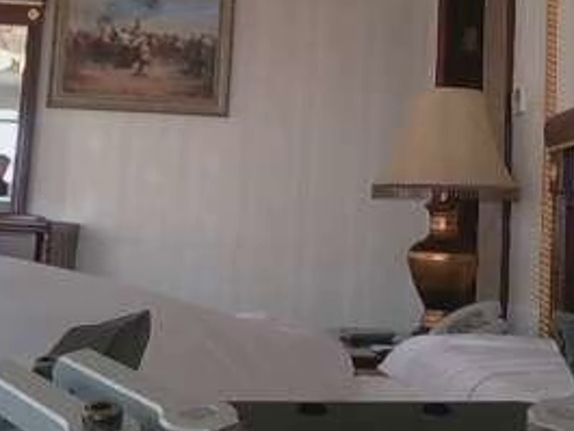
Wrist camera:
- how about the point at (230, 293), is it farther than 2.6 metres from the camera
- yes
- How far does the point at (180, 18) lie from the point of view of this shot?
- 3.77 metres
- What distance separates the point at (137, 146) from the point at (512, 135)?
- 1.79 metres
